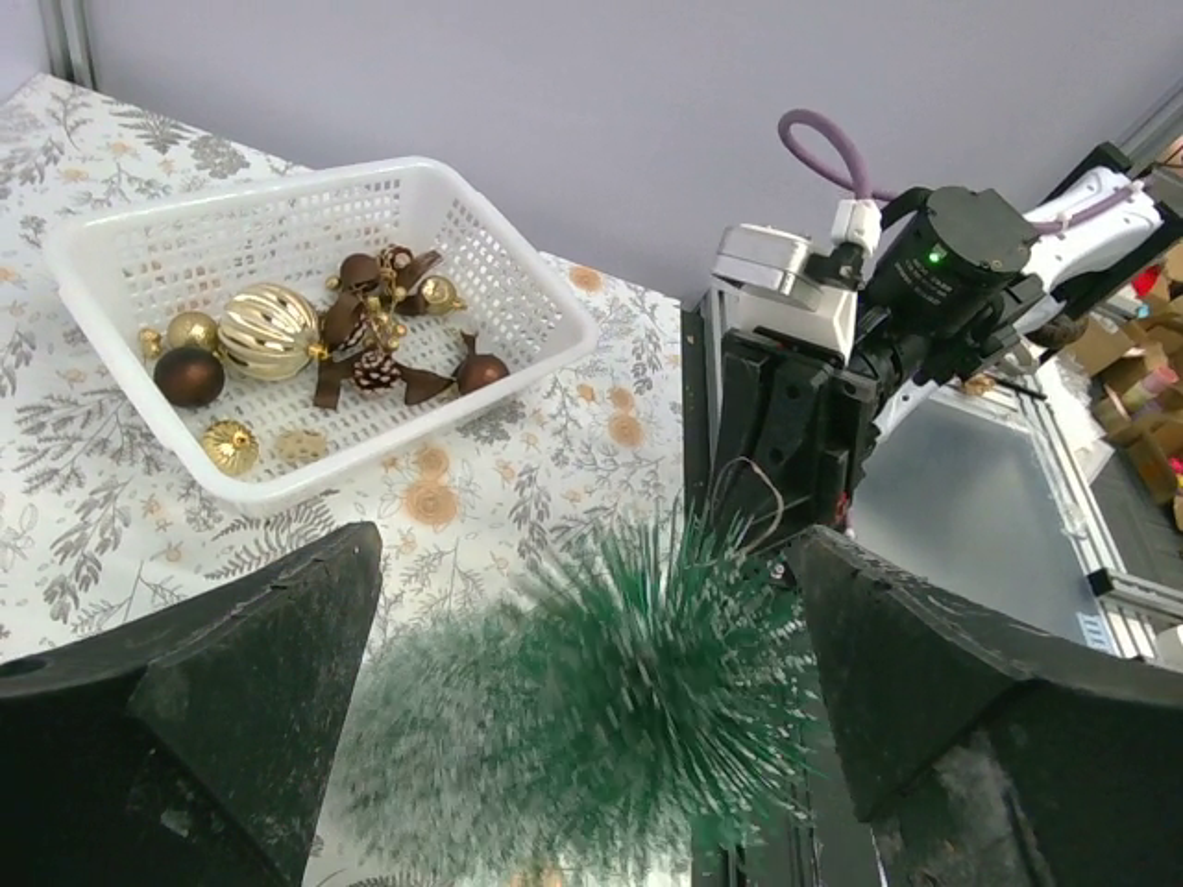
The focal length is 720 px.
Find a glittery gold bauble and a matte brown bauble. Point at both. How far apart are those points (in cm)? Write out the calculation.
Glittery gold bauble: at (228, 442), depth: about 52.4 cm
Matte brown bauble: at (191, 377), depth: about 52.7 cm
Offset in the image plane: about 5.6 cm
Depth offset = 52.7 - 52.4 = 0.3 cm
Straight-line distance = sqrt(offset in the image plane^2 + depth offset^2) = sqrt(5.6^2 + 0.3^2) = 5.6 cm
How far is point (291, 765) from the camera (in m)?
0.107
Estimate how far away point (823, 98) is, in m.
0.727
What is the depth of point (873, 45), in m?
0.685
